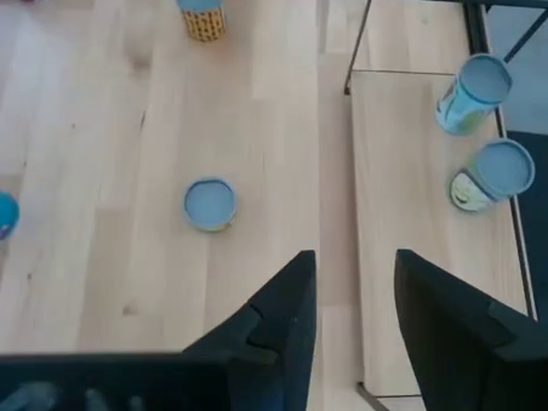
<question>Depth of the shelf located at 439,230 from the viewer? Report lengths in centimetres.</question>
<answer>Around 45.9 centimetres.</answer>
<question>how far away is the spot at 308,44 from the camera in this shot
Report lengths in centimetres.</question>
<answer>Roughly 58.8 centimetres.</answer>
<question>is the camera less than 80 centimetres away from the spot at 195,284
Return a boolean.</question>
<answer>True</answer>
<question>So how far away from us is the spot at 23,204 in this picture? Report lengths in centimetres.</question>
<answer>About 52.4 centimetres.</answer>
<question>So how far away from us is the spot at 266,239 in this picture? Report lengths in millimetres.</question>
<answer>It's roughly 505 millimetres from the lens.</answer>
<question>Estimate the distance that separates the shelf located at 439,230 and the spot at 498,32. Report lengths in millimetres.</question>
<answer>Around 1626 millimetres, point to point.</answer>
